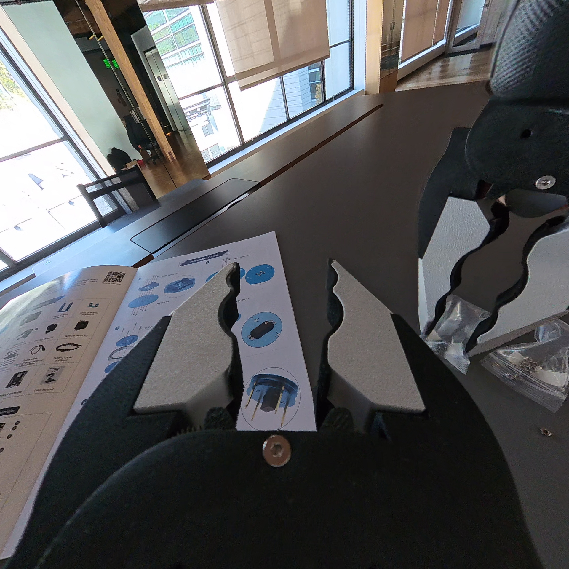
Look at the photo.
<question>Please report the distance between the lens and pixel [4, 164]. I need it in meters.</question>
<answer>2.215</answer>
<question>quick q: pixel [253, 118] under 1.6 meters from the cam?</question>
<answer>no</answer>
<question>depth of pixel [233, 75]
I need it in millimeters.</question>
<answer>3473</answer>
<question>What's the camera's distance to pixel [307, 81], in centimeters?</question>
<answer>451.4</answer>
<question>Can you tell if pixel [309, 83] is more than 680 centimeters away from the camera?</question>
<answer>no</answer>
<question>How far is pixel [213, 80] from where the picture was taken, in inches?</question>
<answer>130.5</answer>
